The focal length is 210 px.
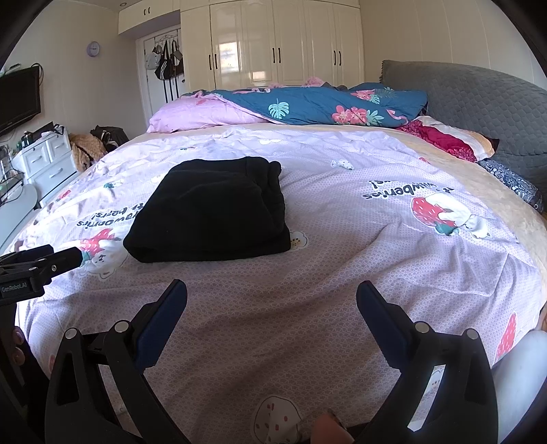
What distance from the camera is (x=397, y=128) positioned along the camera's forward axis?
97.8 centimetres

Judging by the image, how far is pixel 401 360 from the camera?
0.053m

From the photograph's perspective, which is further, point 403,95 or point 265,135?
point 403,95

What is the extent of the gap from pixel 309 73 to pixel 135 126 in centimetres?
263.8

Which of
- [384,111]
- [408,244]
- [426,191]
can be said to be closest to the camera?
[408,244]

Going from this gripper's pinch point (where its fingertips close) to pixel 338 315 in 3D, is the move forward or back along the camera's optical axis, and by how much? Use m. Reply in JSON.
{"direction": "forward", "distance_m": 0.022}

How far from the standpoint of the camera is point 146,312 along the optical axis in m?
0.070

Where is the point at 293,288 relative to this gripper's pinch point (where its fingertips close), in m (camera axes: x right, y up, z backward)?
(0.018, -0.021, -0.052)

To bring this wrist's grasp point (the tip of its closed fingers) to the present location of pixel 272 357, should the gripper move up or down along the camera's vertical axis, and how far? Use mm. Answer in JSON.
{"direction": "down", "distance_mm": 60}

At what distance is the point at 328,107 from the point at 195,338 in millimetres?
1084

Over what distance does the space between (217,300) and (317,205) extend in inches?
8.32

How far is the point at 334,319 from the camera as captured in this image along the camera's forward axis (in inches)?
5.87

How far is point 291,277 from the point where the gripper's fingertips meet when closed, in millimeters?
66

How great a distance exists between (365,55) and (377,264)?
3114 millimetres

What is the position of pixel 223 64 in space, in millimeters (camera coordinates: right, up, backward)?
(-606, 1998, -2016)

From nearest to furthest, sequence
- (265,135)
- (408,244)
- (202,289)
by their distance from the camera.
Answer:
(202,289) < (408,244) < (265,135)

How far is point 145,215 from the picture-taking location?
0.780ft

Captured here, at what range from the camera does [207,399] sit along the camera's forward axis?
10.2cm

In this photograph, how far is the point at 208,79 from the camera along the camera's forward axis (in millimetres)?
2117

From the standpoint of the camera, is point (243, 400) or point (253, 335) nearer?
point (243, 400)

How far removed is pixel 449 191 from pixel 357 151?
0.287m

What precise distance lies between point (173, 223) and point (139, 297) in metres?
0.094

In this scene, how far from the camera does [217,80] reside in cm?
214.1

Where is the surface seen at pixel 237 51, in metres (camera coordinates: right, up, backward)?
(-0.431, 2.139, -1.921)

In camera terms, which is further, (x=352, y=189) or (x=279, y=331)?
(x=352, y=189)

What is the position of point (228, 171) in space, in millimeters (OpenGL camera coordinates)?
(-72, 87, -333)

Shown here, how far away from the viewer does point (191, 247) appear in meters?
0.217
